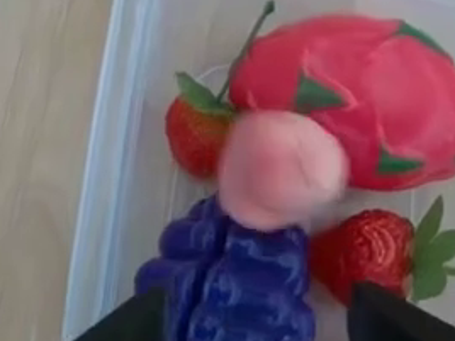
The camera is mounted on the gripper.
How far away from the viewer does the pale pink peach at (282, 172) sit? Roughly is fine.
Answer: 0.13 meters
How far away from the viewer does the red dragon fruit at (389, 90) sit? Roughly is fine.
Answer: 0.14 meters
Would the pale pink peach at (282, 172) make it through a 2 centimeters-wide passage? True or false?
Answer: False
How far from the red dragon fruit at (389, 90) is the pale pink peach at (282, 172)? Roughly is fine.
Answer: 0.04 meters
